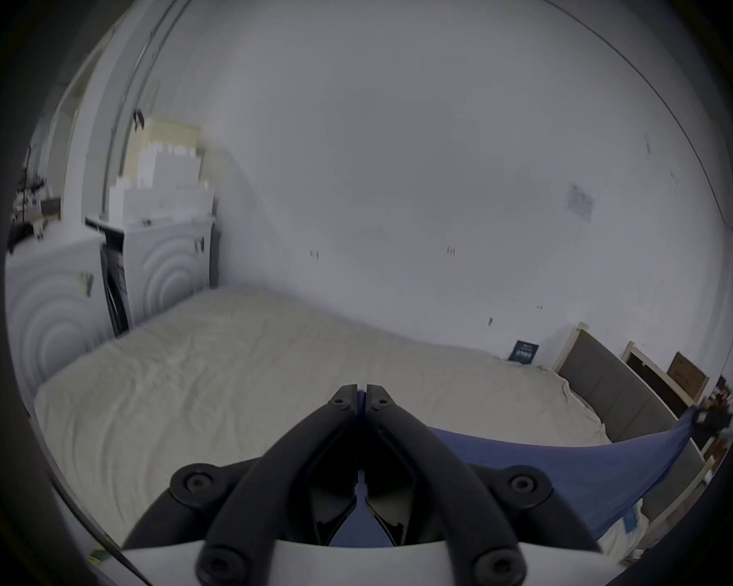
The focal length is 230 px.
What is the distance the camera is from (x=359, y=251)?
44.03 inches

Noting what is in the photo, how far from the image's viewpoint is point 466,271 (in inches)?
42.07

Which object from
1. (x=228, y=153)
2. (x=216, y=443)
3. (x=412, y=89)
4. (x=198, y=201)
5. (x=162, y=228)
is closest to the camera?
(x=216, y=443)

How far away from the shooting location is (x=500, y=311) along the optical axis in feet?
3.608

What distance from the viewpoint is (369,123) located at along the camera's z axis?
0.912 m

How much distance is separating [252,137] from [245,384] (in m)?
1.228

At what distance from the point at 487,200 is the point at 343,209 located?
0.693 metres

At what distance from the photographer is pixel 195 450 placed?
0.348 metres

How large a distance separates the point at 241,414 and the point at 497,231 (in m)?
1.230

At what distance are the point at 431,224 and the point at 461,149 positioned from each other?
0.399 meters

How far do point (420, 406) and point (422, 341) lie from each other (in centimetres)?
53.7

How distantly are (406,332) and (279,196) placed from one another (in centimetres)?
97.6

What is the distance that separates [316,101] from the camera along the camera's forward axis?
0.898m

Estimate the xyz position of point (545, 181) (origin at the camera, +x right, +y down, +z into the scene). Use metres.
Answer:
(0.909, -0.549, 0.859)

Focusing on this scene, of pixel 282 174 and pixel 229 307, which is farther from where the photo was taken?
pixel 282 174

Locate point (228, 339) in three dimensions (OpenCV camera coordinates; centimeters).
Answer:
(-49.6, 17.2, 74.0)

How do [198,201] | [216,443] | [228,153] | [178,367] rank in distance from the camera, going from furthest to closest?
1. [228,153]
2. [198,201]
3. [178,367]
4. [216,443]

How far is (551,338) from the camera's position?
109.6cm

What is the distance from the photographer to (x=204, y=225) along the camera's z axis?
38.92 inches

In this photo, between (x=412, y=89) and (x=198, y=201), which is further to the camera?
(x=198, y=201)

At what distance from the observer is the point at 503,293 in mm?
1070

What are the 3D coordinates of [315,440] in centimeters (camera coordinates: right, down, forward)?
(-1.7, 4.9, 6.7)
